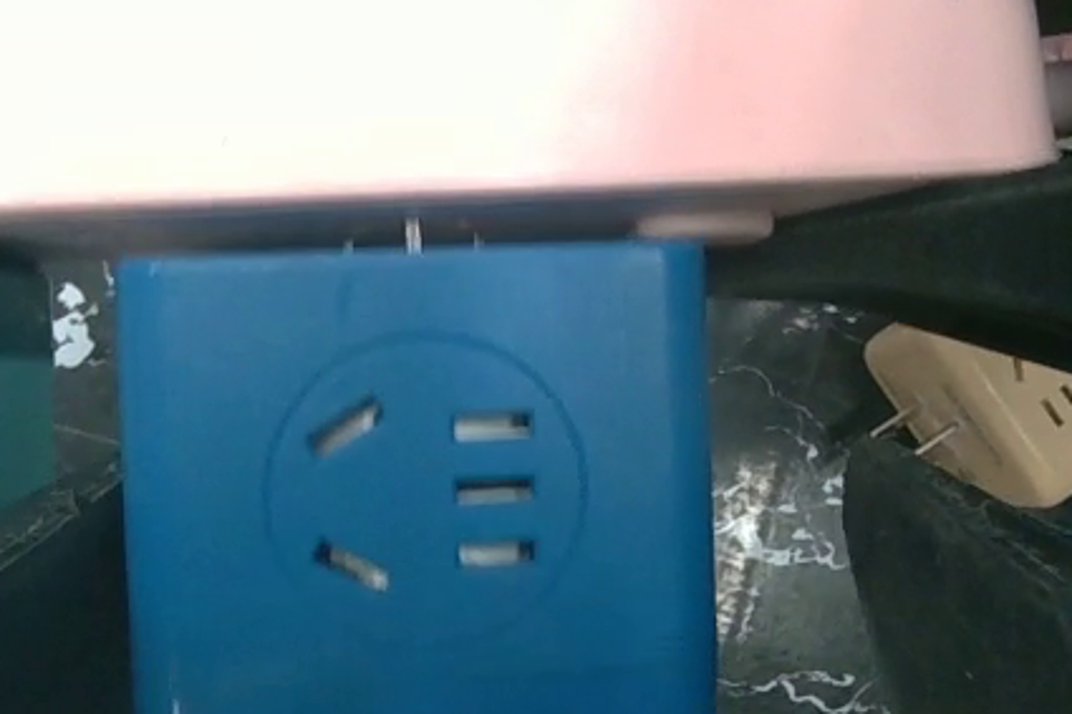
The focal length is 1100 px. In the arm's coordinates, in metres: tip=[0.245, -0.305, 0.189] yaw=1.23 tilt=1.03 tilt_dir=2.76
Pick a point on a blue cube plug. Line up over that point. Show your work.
Blue cube plug: pixel (417, 450)
Going straight down, the gripper lands at: (517, 457)
Error right in the image ≈ -0.013 m
Error up in the image ≈ 0.000 m
Image right, in the arm's axes = (cos(yaw), sin(yaw)) = (cos(1.23), sin(1.23)) = (0.334, 0.942)
Image up, in the arm's axes = (-sin(yaw), cos(yaw)) = (-0.942, 0.334)
Move = error right × image right + error up × image up = -0.013 × (0.334, 0.942) + 0.000 × (-0.942, 0.334) = (-0.004, -0.012) m
Goal = tip + move = (0.245, -0.305) + (-0.004, -0.012) = (0.241, -0.317) m
Length of the move = √((-0.004)² + (-0.012)²) = 0.013 m
Already lined up (within 0.02 m)? 0.013 < 0.02, so yes
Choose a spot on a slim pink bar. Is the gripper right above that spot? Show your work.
Slim pink bar: pixel (157, 104)
Going straight down, the gripper lands at: (517, 457)
Error right in the image ≈ -0.039 m
Error up in the image ≈ 0.034 m
Image right, in the arm's axes = (cos(yaw), sin(yaw)) = (cos(1.23), sin(1.23)) = (0.334, 0.942)
Image up, in the arm's axes = (-sin(yaw), cos(yaw)) = (-0.942, 0.334)
Move = error right × image right + error up × image up = -0.039 × (0.334, 0.942) + 0.034 × (-0.942, 0.334) = (-0.045, -0.025) m
Goal = tip + move = (0.245, -0.305) + (-0.045, -0.025) = (0.200, -0.330) m
Length of the move = √((-0.045)² + (-0.025)²) = 0.051 m
Lined up (within 0.02 m)? 0.051 ≥ 0.02, so no
